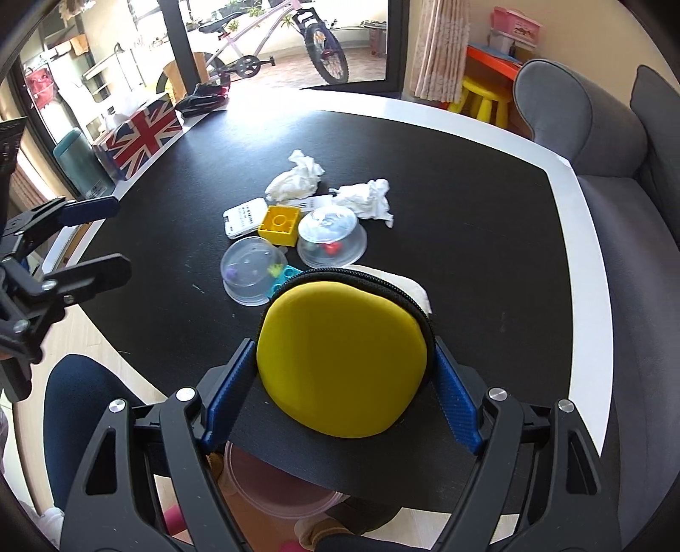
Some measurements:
[request] Guess how far point (460, 299) is from the lens.
[reply] 8.0 in
[request] How much distance lies between point (380, 95) and the round yellow zip case at (342, 359), point to point?
[reply] 62.4 in
[request] Find the distance between the round yellow zip case at (342, 359) and the camera.
[reply] 3.8 in
[request] what is distance of point (264, 367) to the camera
[reply] 4.1 in
[request] Give me the depth of point (420, 117).
[reply] 14.0 in
[request] What's the spatial distance between point (460, 299) and point (264, 367)?
[reply] 6.6 in
[request] depth from camera for point (380, 95)
[reply] 48.8 in
[request] Less than 70 in from the camera: is that where point (434, 67) is? Yes or no?
[reply] yes
